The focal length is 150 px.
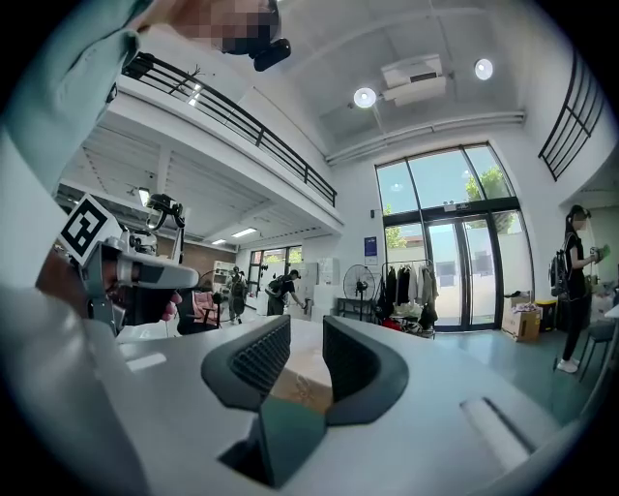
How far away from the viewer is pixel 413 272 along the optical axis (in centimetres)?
249.5

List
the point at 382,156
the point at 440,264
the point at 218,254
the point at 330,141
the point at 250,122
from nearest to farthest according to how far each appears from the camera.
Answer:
the point at 250,122
the point at 440,264
the point at 382,156
the point at 330,141
the point at 218,254

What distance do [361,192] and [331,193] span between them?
841 millimetres

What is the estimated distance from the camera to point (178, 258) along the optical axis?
1.107m

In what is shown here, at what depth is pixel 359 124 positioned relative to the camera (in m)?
3.592

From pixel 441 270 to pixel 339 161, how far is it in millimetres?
4013

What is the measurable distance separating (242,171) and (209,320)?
9.261ft

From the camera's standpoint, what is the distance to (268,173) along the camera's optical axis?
2029 mm

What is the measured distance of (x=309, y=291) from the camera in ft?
11.587

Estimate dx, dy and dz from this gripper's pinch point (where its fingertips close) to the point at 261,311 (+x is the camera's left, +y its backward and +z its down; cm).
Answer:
(167.2, -454.7, 229.2)

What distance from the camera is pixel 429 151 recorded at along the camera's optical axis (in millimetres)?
2863

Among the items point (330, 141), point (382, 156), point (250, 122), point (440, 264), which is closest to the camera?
point (250, 122)

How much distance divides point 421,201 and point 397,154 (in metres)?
1.486

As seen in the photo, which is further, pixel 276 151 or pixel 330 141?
pixel 330 141

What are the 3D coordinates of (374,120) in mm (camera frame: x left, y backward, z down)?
(-1951, -3370, -3711)

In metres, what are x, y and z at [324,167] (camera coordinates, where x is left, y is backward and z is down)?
(-0.443, -4.099, -2.335)

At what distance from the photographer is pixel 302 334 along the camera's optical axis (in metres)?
0.895

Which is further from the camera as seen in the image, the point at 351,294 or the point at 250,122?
the point at 351,294

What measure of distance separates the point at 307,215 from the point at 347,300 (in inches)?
81.00

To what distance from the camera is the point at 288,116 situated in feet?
9.549

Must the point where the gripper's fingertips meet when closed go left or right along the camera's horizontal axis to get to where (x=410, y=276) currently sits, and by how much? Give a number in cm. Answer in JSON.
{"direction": "right", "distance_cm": 196.4}

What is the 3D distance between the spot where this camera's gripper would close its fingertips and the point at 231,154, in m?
2.152

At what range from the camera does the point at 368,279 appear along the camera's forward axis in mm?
2937

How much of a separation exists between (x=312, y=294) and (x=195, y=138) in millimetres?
3647

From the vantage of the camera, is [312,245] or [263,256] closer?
[312,245]

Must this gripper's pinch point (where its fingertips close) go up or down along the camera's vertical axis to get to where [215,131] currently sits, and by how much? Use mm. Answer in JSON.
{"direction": "up", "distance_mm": 1408}

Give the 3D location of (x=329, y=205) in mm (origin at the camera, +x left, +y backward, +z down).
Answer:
(-439, -3207, -864)
